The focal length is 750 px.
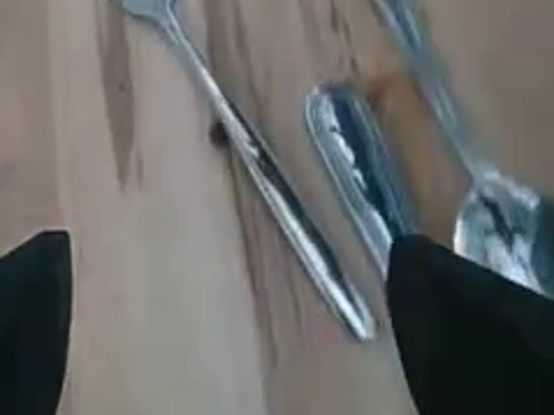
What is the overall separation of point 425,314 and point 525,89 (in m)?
0.159

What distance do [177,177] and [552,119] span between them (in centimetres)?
11.3

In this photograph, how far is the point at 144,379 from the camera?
202 millimetres

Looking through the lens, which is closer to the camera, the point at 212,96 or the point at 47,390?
the point at 47,390

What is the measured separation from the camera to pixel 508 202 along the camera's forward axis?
226mm

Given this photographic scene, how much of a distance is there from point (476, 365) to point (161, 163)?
0.149 meters

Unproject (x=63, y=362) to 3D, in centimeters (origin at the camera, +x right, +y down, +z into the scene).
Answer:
(-2.8, 2.0, 9.8)

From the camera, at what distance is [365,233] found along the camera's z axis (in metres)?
0.219

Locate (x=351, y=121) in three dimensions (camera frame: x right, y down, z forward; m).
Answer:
(0.021, -0.026, 0.231)

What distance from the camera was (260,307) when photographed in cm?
21.1

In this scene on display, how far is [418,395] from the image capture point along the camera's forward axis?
0.103 m

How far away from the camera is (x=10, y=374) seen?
74 mm

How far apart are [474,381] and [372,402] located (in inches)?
4.62

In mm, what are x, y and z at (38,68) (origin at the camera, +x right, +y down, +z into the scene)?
(-77, -44, 231)

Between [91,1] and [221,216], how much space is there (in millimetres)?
87

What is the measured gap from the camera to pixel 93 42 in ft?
0.771

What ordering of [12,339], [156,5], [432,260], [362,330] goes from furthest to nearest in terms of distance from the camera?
1. [156,5]
2. [362,330]
3. [432,260]
4. [12,339]

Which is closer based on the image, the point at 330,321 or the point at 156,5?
the point at 330,321

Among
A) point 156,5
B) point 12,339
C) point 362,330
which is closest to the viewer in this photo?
point 12,339

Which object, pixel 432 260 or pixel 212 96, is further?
pixel 212 96

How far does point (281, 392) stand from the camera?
0.666 feet

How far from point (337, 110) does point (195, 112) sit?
43mm

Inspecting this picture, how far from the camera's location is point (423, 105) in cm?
23.5
